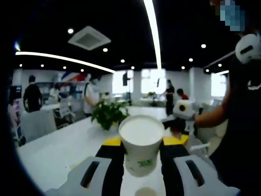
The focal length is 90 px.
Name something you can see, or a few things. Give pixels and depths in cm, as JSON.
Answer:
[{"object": "white paper cup", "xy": [141, 157], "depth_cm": 8.1}, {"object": "potted green plant", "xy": [108, 114], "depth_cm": 69.1}]

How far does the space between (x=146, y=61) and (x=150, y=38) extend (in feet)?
7.04

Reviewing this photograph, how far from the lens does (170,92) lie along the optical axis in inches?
126.46

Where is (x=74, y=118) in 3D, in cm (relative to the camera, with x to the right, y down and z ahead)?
(-145.1, 40.6, 152.0)

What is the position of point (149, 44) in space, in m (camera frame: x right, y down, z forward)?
(0.378, -2.154, 2.830)

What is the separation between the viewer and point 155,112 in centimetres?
153.5

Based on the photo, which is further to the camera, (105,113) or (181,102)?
(105,113)

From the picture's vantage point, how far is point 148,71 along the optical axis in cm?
543.3

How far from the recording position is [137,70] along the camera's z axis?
5.60m

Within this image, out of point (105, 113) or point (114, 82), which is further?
point (114, 82)

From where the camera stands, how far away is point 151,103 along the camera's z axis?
3.38 metres

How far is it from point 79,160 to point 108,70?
5.63m

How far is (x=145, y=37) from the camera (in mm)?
2353

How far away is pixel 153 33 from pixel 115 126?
2.09 metres

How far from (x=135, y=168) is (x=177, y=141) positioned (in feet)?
0.21

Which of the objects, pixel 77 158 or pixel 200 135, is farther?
pixel 200 135

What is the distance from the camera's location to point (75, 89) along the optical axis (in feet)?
10.54

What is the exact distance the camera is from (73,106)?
226.5 centimetres
